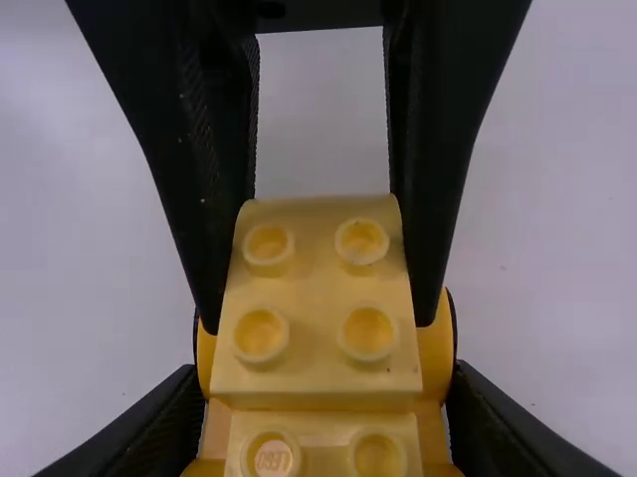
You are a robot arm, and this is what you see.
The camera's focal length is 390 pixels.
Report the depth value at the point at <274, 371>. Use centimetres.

6.3

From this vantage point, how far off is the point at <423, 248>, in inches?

2.6

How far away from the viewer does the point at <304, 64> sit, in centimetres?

19.4

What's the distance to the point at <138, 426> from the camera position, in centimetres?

6.4

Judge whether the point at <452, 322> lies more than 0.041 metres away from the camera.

yes

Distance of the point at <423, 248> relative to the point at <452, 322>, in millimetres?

26

